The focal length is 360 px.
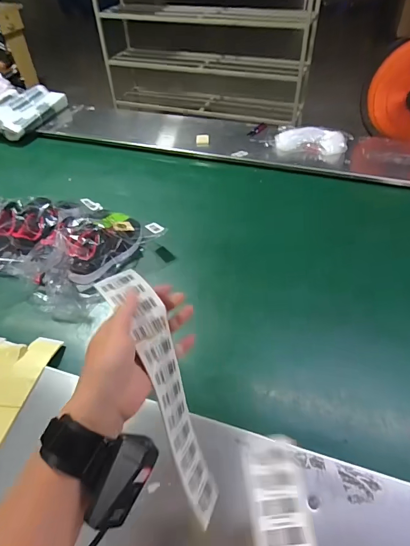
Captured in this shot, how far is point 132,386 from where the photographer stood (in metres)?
0.347

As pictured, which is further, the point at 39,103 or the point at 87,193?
the point at 39,103

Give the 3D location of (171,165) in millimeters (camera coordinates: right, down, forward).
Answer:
(-103, -333, 1124)

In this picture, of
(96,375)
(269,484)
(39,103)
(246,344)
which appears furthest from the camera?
(39,103)

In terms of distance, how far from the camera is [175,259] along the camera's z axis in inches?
32.27

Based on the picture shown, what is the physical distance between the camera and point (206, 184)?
1.030m

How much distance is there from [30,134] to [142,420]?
111.1 centimetres

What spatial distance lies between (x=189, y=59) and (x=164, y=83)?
9.35 inches

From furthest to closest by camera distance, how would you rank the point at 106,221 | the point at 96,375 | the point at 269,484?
the point at 106,221 → the point at 269,484 → the point at 96,375

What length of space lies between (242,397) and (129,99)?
2.268 m

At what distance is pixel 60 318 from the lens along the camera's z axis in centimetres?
70.9

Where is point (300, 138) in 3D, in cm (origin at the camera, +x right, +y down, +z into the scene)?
(28.8, -40.7, 109.2)

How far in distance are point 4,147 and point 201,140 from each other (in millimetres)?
745

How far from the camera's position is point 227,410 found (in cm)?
56.8

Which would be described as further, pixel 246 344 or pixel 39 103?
pixel 39 103

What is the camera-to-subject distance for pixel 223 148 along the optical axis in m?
1.128

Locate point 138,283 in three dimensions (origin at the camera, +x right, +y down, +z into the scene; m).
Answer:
(-0.078, 0.013, 0.420)

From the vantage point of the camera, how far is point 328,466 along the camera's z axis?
0.493 metres

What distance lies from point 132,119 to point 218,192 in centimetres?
145.8

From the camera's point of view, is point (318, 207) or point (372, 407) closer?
point (372, 407)

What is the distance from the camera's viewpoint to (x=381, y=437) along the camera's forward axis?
541 millimetres

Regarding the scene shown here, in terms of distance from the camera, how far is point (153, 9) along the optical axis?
193.7cm

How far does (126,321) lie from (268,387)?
1.102 feet
